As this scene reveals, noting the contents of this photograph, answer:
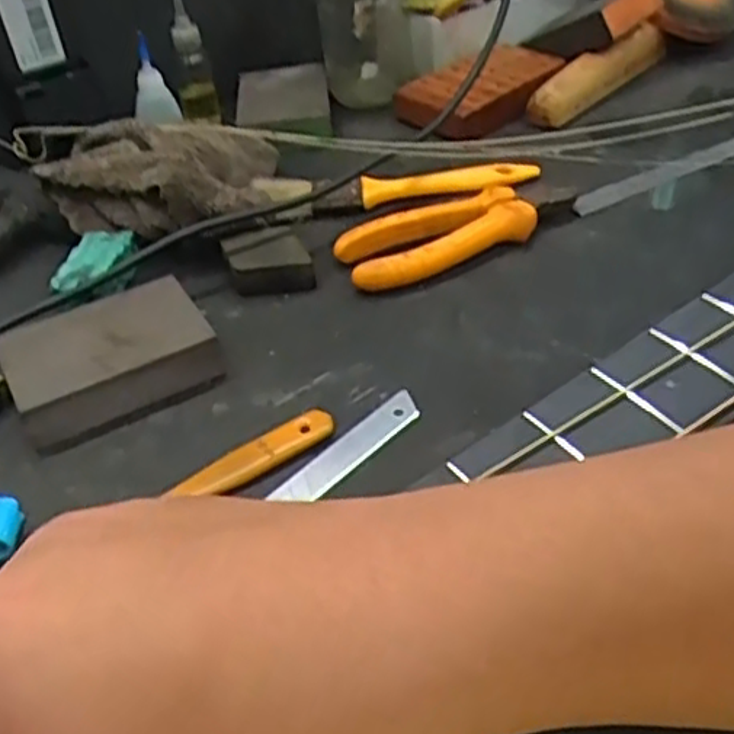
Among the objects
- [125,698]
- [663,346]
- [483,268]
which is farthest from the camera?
[483,268]

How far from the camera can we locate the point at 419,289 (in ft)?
1.639

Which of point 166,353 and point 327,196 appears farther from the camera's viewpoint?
point 327,196

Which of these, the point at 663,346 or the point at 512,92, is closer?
the point at 663,346

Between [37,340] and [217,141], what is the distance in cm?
19.9

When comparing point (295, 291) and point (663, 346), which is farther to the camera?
point (295, 291)

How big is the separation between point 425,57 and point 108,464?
0.441 m

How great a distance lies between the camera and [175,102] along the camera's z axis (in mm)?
652

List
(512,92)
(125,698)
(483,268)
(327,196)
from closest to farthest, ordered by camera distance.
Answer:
(125,698), (483,268), (327,196), (512,92)

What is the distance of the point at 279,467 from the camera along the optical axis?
406 mm

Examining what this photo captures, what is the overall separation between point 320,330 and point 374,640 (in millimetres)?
316

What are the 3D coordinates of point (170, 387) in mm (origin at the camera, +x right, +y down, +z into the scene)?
(-99, 10, 449)

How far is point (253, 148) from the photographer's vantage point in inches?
23.93

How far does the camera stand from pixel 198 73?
687 millimetres

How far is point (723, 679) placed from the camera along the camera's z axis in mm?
194

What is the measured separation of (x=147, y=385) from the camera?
44.3 centimetres

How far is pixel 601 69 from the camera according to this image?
647 millimetres

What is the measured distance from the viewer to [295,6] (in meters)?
0.673

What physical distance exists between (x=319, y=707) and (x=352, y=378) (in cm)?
27.9

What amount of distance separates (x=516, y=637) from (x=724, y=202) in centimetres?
42.9

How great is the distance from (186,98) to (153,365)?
0.329 meters

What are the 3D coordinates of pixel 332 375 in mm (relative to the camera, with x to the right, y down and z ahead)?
(-18, 4, 447)

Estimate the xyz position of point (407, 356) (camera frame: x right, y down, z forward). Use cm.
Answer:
(2.1, -0.5, 45.6)
